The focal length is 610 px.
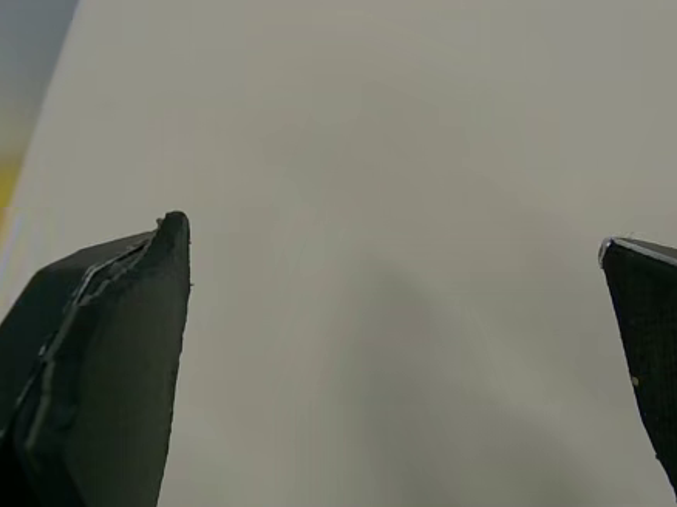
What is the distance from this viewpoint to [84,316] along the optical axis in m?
0.063

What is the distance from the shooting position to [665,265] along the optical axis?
78 mm

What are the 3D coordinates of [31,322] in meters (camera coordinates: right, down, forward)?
(-0.032, 0.007, 0.063)

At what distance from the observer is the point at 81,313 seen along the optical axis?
6.4cm

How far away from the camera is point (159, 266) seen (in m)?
0.081

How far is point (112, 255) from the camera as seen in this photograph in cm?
7.7

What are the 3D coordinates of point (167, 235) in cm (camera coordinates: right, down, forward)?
(-2.4, -0.2, 8.9)

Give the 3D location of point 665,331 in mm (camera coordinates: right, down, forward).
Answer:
(44, 10, 78)

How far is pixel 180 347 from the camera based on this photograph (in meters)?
0.090

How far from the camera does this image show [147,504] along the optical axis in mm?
73

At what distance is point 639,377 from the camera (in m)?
0.086

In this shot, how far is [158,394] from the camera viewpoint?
0.078m
